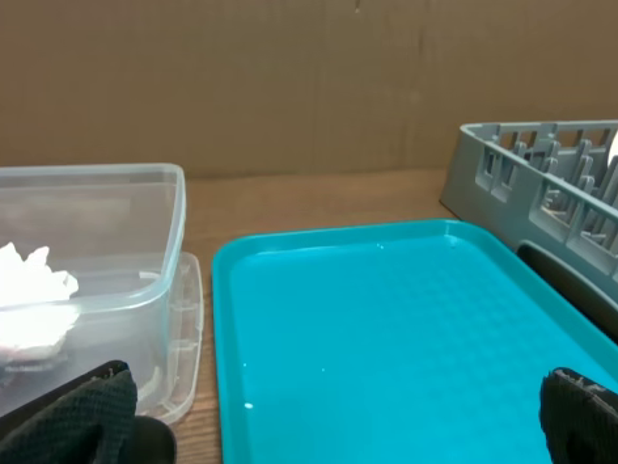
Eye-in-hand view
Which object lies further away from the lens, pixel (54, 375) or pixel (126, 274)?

pixel (126, 274)

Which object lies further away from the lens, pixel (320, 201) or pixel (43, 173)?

pixel (320, 201)

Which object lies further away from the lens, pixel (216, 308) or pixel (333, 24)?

pixel (333, 24)

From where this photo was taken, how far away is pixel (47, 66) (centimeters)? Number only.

50.7

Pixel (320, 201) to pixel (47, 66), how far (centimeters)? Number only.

35.1

